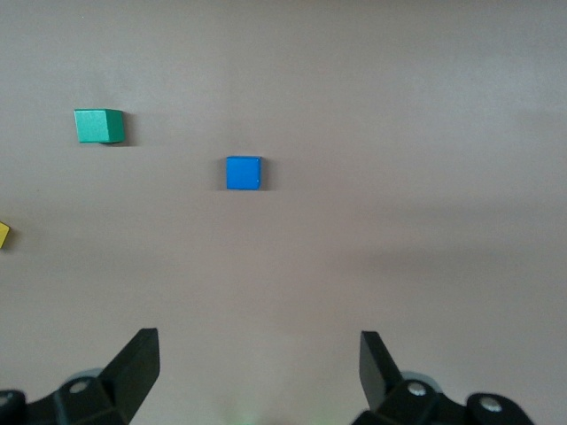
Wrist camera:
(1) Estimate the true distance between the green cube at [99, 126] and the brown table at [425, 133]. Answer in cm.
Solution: Just about 50.9 cm.
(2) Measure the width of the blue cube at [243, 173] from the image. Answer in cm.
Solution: It's about 5.5 cm across.
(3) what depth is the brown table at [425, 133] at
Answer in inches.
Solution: About 21.9 in.
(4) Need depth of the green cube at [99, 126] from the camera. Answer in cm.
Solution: Roughly 51.0 cm.
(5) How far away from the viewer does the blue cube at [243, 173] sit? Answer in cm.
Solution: It's roughly 53.4 cm from the lens.
